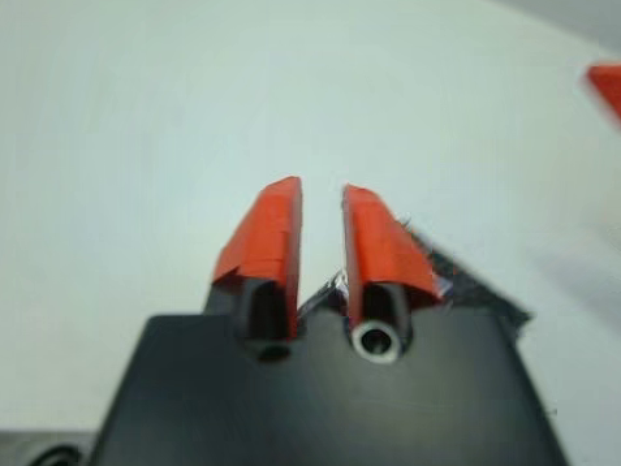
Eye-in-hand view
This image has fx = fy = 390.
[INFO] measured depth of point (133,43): 332 mm
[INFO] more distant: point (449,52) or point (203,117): Point (449,52)
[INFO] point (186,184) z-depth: 219 mm
